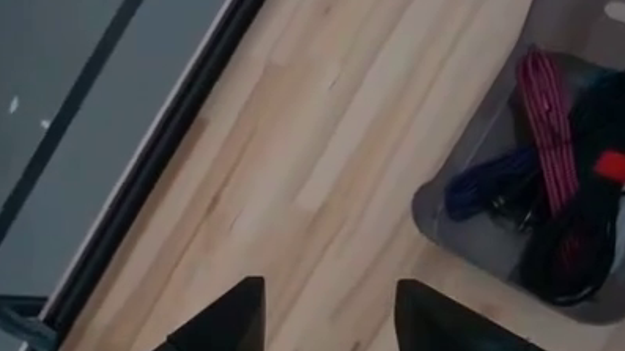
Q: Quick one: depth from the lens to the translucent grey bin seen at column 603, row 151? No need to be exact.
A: 34 centimeters
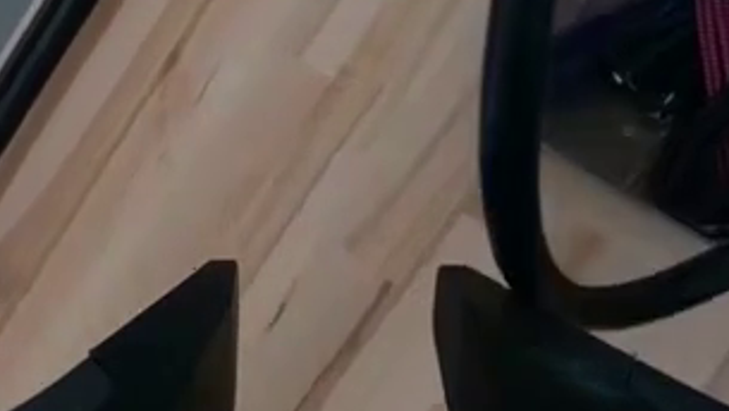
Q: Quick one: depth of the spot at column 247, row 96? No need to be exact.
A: 43 centimeters
